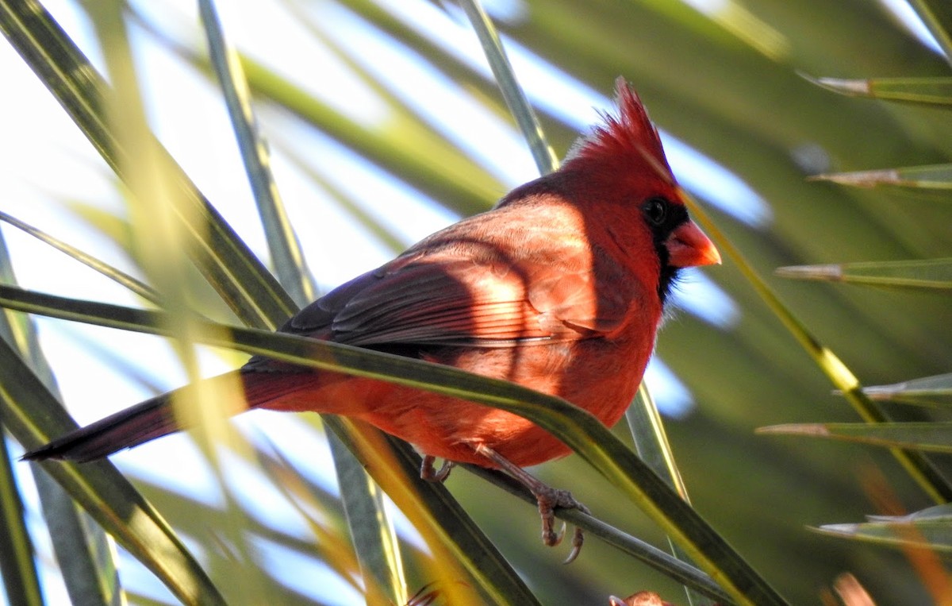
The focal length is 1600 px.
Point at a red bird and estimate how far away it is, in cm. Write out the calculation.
Location: (491, 311)
Edge pixels: (29, 454), (696, 225)
Size in the image = √((696 - 29)² + (454 - 225)²) = 705 px
True size ≈ 20.5 cm
Depth = focal length × true size / size in the image = 1600 × 20.5 / 705 = 46.5 cm
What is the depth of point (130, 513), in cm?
29.9
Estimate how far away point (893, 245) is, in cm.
41.9
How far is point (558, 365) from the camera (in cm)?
46.3
